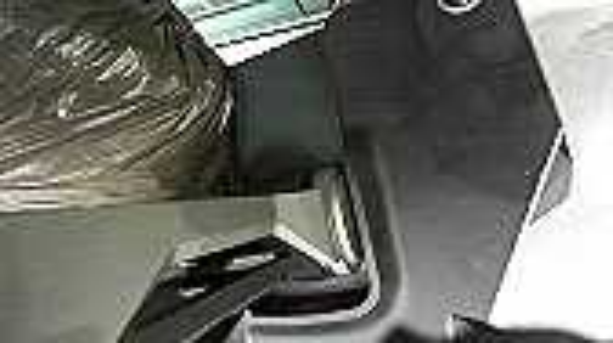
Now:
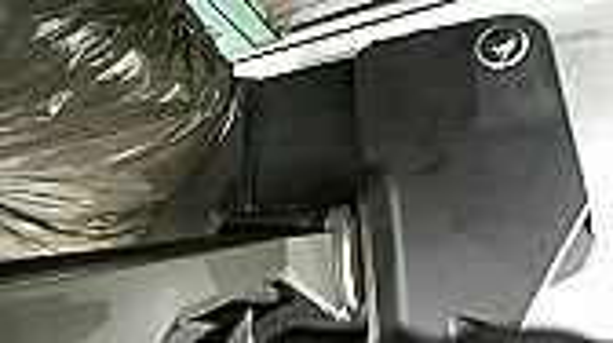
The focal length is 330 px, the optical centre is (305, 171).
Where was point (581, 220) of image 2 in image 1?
[557, 144]
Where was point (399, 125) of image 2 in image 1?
[373, 83]
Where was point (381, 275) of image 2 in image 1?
[375, 229]
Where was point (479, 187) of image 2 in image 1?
[458, 130]
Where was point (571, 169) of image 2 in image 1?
[542, 99]
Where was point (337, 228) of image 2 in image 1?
[325, 188]
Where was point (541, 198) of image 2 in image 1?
[517, 130]
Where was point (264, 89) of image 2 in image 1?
[238, 71]
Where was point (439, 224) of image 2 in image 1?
[424, 171]
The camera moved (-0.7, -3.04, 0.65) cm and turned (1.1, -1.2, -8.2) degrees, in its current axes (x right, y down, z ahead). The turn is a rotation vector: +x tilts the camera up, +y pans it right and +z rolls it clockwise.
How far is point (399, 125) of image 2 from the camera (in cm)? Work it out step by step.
Match in image 1: (373, 83)
Lens distortion: small
Corrected for the turn = (373, 83) rotated by (-1.1, 1.2, 8.2) degrees = (391, 100)
Disparity in y = 100 - 125 = -25 px
Pixels from centre = 100 - 171 = -71 px
Depth = (focal length * move down - pixels from centre * move ahead) / disparity = (330 * (-3.04) - (-71) * 0.65) / (-25) = (-1003.2 - (-46.15)) / (-25) = -957.05 / (-25) = 38.3 cm
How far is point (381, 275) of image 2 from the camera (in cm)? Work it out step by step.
Match in image 1: (375, 229)
Lens distortion: small
Corrected for the turn = (375, 229) rotated by (-1.1, 1.2, 8.2) degrees = (373, 246)
Disparity in y = 246 - 275 = -29 px
Pixels from centre = 246 - 171 = 75 px
Depth = (focal length * move down - pixels from centre * move ahead) / disparity = (330 * (-3.04) - 75 * 0.65) / (-29) = (-1003.2 - 48.75) / (-29) = -1051.95 / (-29) = 36.3 cm
